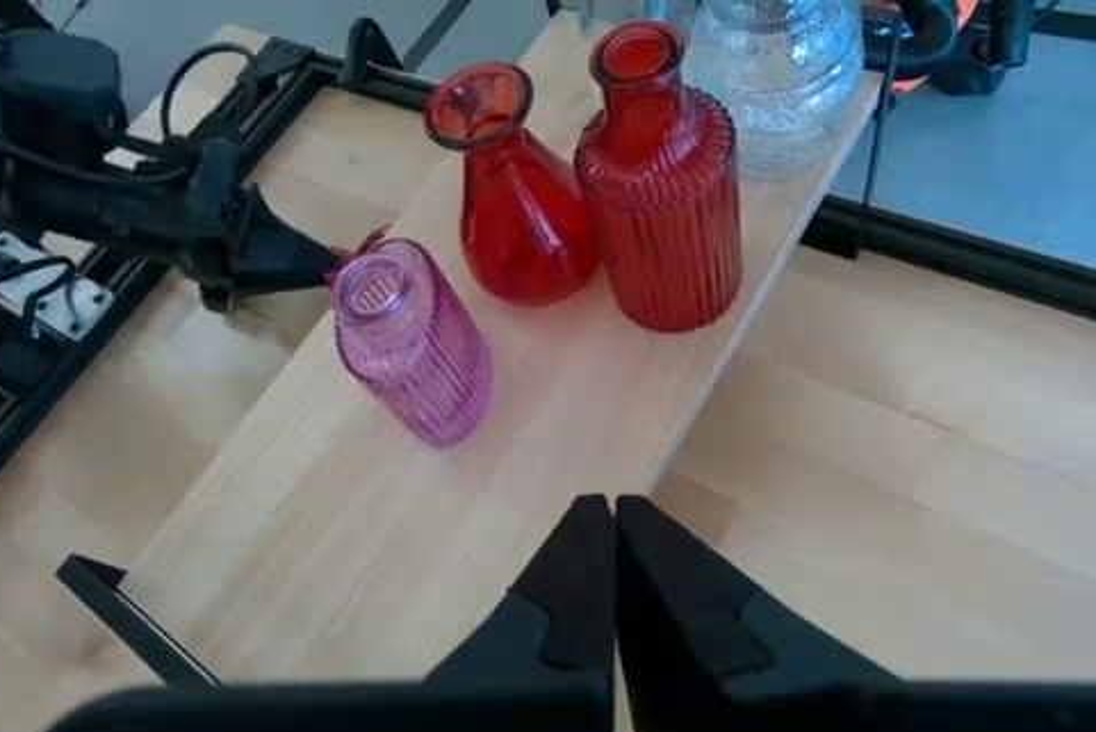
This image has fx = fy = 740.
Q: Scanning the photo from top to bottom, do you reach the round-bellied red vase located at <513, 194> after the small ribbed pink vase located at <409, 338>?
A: no
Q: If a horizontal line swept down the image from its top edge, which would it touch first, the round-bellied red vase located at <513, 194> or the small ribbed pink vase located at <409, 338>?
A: the round-bellied red vase
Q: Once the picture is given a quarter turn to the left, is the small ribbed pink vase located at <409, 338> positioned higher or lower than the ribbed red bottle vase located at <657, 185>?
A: lower
